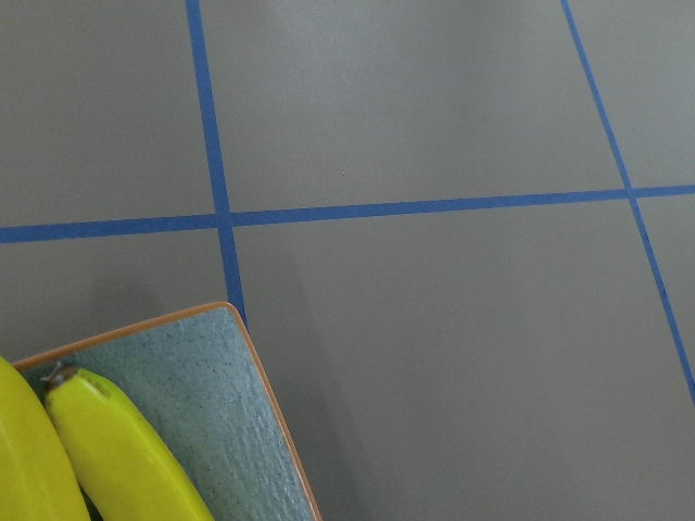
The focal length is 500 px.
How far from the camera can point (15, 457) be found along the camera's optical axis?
19.8cm

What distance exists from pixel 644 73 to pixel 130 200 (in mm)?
565

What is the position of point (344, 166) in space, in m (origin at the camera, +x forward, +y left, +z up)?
(0.395, 0.002, 0.075)

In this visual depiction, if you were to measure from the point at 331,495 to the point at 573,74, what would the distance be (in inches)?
18.50

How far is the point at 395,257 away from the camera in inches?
15.39

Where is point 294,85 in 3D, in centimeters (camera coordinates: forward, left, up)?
(39.8, 4.2, 14.0)

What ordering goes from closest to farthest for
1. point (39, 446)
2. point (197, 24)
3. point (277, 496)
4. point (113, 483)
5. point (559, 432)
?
point (39, 446), point (113, 483), point (277, 496), point (197, 24), point (559, 432)

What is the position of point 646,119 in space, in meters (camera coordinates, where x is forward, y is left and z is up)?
(0.550, -0.328, 0.156)

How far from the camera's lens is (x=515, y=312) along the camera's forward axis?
419 millimetres

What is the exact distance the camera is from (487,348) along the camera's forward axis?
40.0 centimetres

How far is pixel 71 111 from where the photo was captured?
0.330m

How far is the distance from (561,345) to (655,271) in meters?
0.149

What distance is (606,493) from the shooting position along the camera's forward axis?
406 mm

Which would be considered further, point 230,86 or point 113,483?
point 230,86

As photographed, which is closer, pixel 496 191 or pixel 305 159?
pixel 305 159

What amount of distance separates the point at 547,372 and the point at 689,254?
23.5 cm

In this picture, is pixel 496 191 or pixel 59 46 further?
pixel 496 191

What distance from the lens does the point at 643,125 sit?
0.545 m

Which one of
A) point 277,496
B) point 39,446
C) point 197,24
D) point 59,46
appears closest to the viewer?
point 39,446

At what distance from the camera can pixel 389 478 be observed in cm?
34.5

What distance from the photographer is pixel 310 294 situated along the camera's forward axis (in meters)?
0.358

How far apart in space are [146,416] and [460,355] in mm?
231

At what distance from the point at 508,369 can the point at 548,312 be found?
6.8 cm
